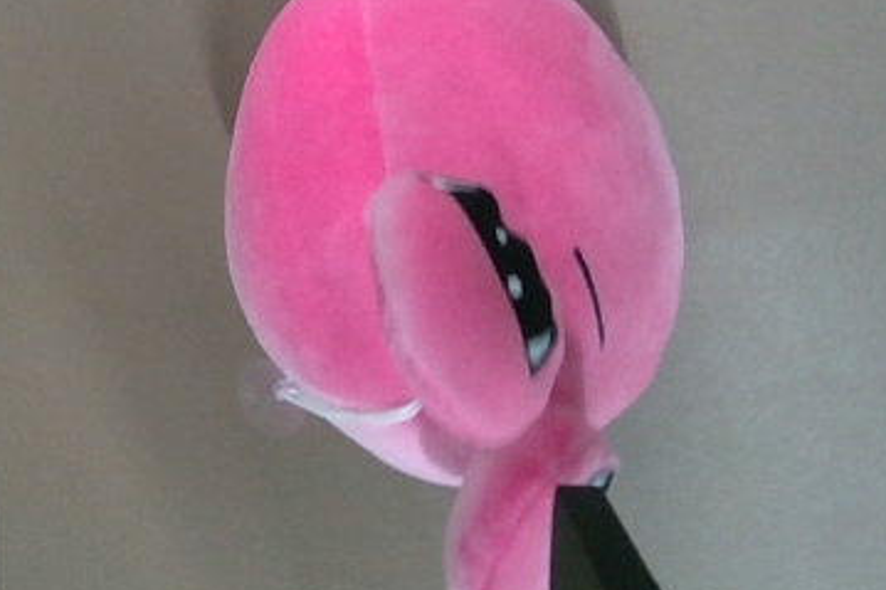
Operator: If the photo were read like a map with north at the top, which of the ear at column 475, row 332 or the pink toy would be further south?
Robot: the ear
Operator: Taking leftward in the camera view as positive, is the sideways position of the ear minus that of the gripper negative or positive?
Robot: negative
